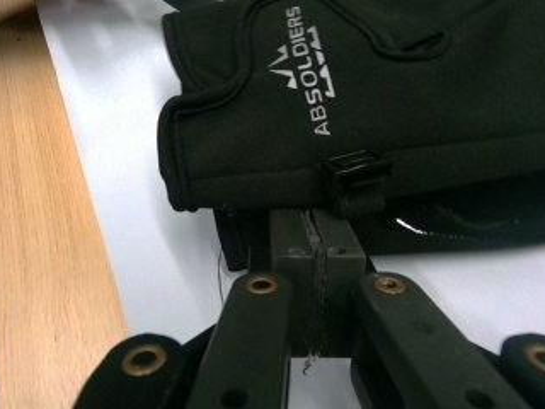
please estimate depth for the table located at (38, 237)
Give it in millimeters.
about 152 mm
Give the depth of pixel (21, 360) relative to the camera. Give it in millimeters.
about 127 mm
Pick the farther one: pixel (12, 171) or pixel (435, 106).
pixel (12, 171)
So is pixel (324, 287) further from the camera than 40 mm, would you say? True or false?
true
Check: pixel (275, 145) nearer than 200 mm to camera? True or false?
true
